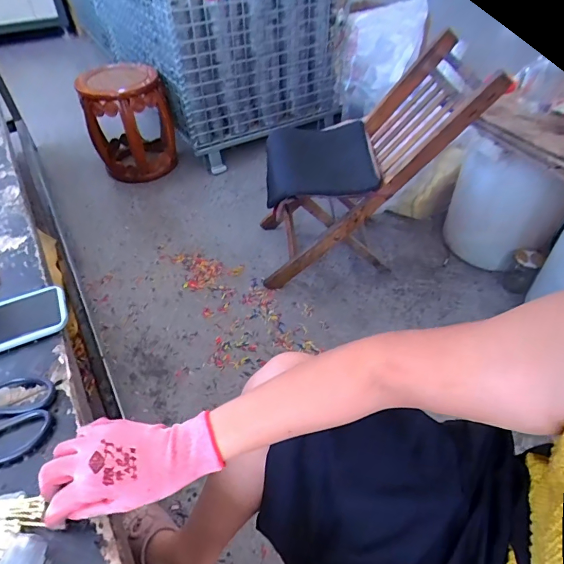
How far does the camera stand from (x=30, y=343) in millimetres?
509

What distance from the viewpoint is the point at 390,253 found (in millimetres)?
1414

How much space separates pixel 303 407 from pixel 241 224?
1174 mm

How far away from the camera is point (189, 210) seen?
4.982ft

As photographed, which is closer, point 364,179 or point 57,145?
point 364,179

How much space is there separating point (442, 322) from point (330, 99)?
1.089 meters

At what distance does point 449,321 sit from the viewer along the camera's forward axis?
4.022 feet

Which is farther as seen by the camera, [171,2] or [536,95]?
[171,2]

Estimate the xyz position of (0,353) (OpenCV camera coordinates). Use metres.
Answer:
(-0.351, 0.089, 0.502)

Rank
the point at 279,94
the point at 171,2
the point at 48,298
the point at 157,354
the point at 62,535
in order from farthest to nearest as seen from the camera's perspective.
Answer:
1. the point at 279,94
2. the point at 171,2
3. the point at 157,354
4. the point at 48,298
5. the point at 62,535

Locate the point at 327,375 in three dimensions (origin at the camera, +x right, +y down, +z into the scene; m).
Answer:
(0.042, 0.086, 0.370)

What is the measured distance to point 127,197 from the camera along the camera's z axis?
5.240 ft

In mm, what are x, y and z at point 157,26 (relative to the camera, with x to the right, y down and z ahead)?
(-434, -892, 1408)

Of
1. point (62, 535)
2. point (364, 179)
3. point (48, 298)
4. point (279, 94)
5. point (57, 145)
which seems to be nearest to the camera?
point (62, 535)

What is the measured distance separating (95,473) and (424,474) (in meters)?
0.322

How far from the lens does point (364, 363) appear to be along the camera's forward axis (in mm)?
363

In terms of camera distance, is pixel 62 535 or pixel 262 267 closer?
pixel 62 535

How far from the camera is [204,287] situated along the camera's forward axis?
131.6cm

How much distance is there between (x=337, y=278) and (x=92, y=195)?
1027 mm

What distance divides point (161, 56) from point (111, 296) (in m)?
0.922

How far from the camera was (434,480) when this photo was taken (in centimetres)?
42.1

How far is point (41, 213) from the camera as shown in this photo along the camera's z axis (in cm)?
131.3

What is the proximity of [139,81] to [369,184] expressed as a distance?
1173 mm
